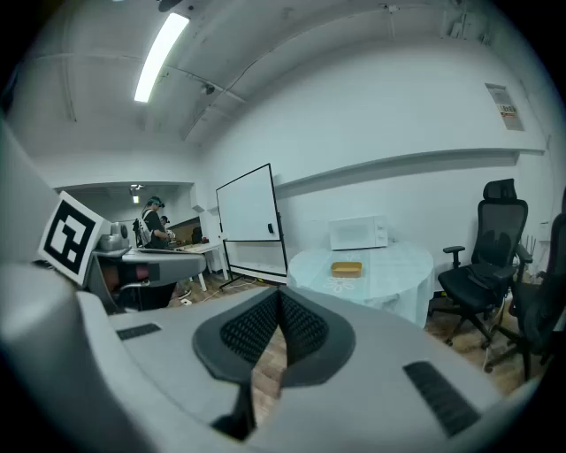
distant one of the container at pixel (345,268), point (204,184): point (204,184)
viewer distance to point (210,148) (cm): 238
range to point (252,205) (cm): 165
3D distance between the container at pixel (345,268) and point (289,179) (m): 1.14
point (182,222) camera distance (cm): 360
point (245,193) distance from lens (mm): 1696
